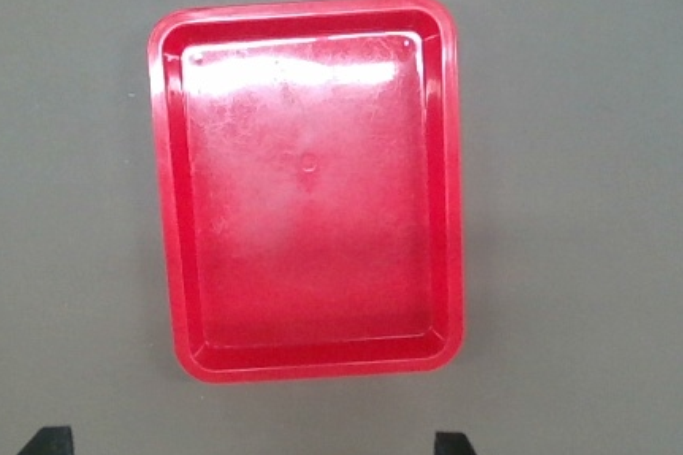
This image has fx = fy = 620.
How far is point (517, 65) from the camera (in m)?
0.55
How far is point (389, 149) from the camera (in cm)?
56.3
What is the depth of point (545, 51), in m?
0.55
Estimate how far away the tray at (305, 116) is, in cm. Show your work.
True size: about 33.1 cm
Edges: (299, 3), (323, 376)
Size in the image = sqrt((323 - 299)^2 + (376 - 3)^2) = 374 px
Depth = focal length * true size / size in the image = 620 * 33.1 / 374 = 54.9 cm
